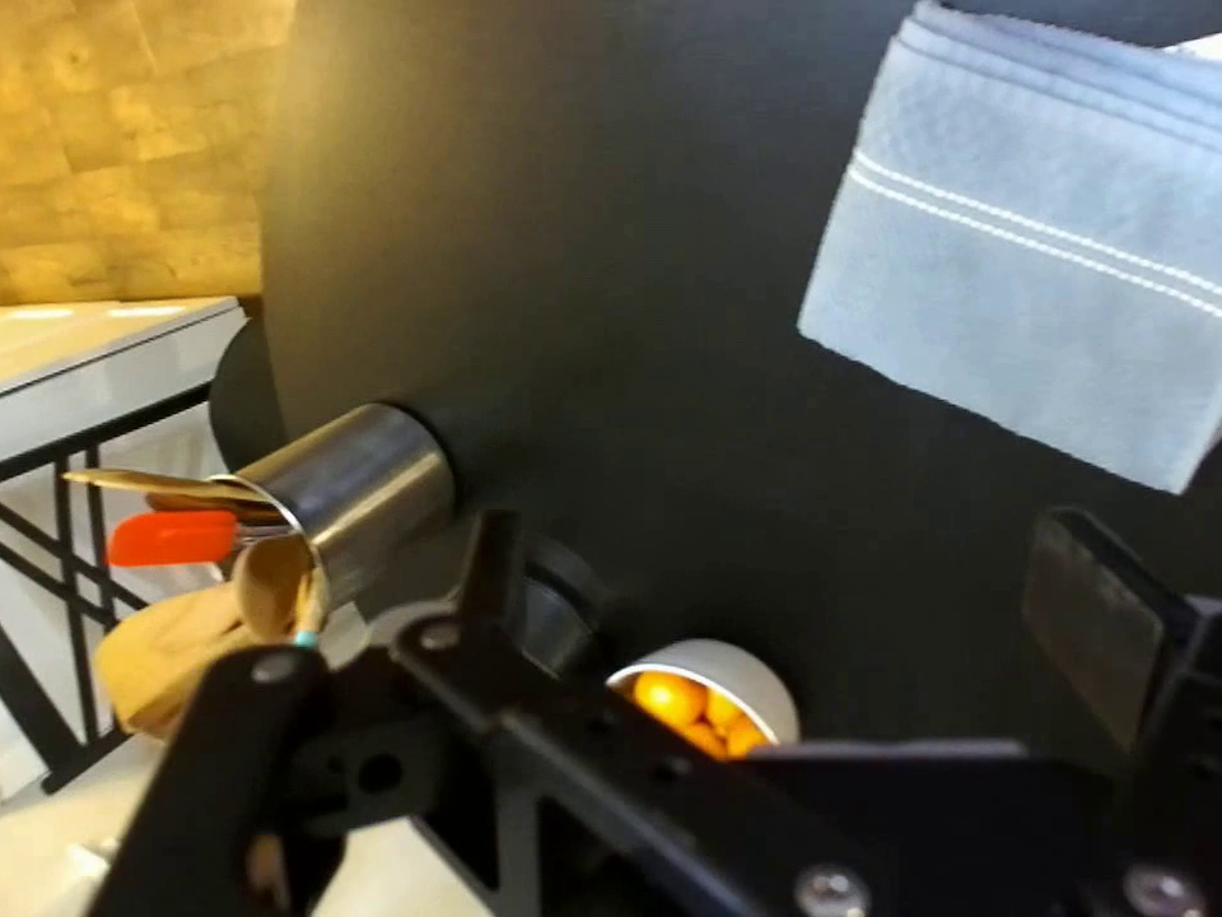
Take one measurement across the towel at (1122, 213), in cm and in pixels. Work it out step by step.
Real size: about 19.2 cm
Edge pixels: (1031, 437), (1186, 56)
Size in pixels = sqrt((1186 - 1031)^2 + (437 - 56)^2) = 411 px
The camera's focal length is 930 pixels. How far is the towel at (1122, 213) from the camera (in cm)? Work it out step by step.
Distance = focal length * real size / size in pixels = 930 * 19.2 / 411 = 43.4 cm
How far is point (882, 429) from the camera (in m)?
0.569
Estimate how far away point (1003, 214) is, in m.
0.456
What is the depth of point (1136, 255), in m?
0.438
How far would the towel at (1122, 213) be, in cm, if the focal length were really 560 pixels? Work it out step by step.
Distance = focal length * real size / size in pixels = 560 * 19.2 / 411 = 26.2 cm
